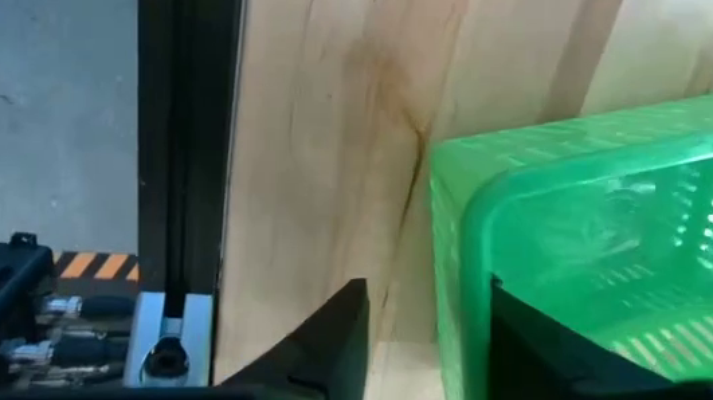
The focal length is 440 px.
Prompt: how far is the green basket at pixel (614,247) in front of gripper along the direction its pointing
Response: Around 4.0 centimeters

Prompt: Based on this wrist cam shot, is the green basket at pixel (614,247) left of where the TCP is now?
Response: No

